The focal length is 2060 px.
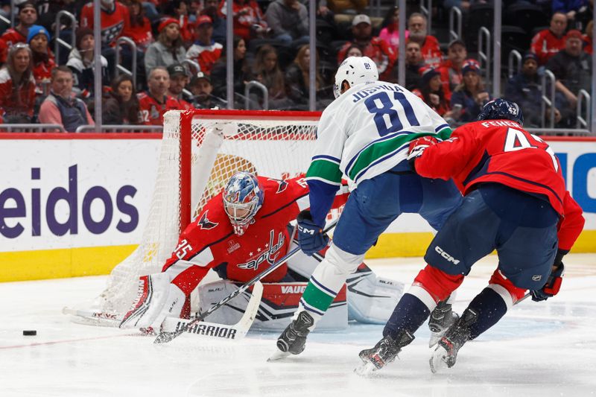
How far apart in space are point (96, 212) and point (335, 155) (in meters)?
5.73

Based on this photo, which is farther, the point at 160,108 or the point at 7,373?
the point at 160,108

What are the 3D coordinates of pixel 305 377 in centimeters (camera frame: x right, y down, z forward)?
(3, 63, 727)

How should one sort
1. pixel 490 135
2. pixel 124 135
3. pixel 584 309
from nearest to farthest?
pixel 490 135 → pixel 584 309 → pixel 124 135

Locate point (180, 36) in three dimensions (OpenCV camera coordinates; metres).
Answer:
(-0.84, -1.16, 14.80)

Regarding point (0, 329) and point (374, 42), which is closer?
point (0, 329)

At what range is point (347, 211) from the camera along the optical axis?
7.61 meters

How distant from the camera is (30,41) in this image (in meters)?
13.5

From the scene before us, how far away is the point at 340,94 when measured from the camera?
812cm

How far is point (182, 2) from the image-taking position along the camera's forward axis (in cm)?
1535

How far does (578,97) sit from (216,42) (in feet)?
11.2

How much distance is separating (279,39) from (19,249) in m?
3.53

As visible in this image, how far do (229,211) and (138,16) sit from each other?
600 cm

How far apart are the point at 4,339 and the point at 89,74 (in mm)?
4605

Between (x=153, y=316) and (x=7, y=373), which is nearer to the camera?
(x=7, y=373)

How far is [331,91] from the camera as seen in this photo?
592 inches

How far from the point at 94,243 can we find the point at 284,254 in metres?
3.88

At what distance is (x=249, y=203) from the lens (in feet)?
29.0

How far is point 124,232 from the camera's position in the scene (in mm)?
13375

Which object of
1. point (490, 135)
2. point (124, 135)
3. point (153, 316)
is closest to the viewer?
point (490, 135)

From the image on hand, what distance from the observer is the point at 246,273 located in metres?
9.30

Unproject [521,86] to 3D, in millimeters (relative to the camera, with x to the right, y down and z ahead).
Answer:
(1845, -921, 17016)

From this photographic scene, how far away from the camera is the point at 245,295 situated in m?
9.20
